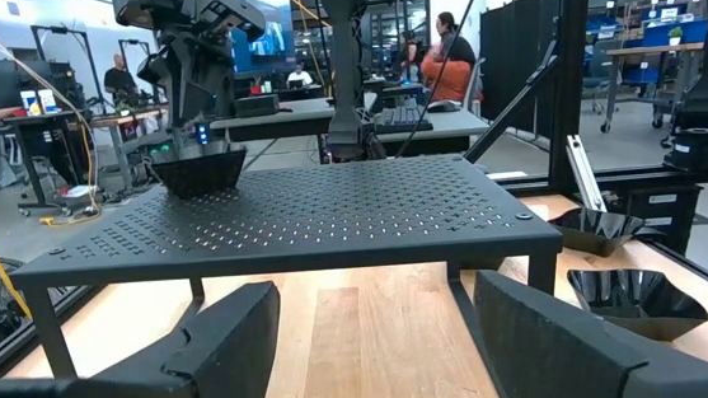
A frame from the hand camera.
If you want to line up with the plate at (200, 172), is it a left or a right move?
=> left
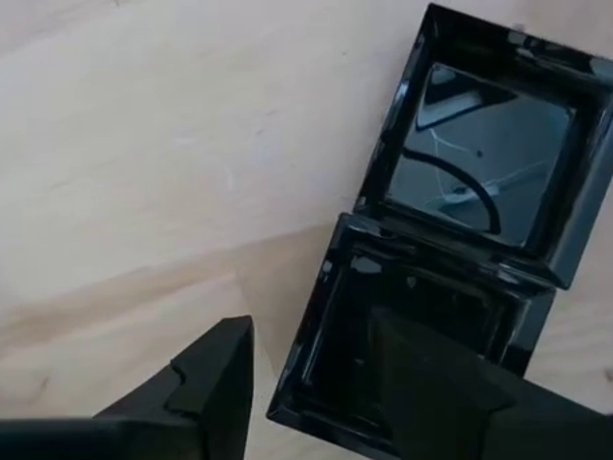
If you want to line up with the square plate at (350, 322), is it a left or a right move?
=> right
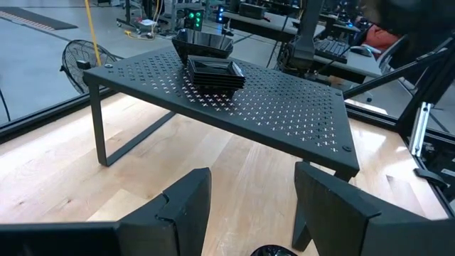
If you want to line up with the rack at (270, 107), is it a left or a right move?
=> right
